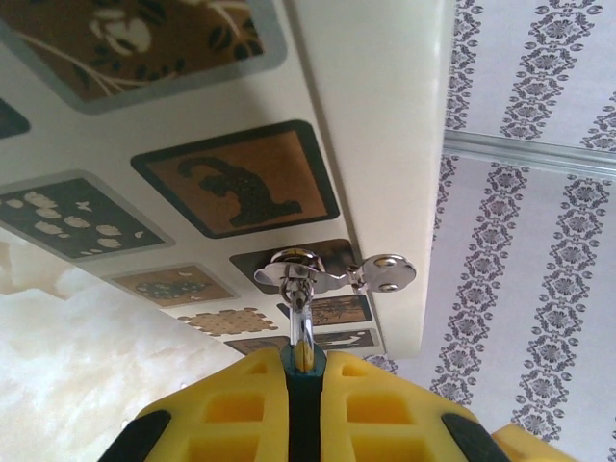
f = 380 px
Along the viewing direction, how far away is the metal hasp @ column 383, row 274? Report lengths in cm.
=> 8.9 centimetres.
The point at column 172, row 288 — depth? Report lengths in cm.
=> 10.6 centimetres.
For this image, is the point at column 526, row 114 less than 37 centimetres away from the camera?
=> No.
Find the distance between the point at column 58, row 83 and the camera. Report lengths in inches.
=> 1.9 inches.
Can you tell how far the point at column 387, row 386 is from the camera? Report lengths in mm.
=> 73 millimetres.
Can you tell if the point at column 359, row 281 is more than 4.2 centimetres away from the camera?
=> Yes.
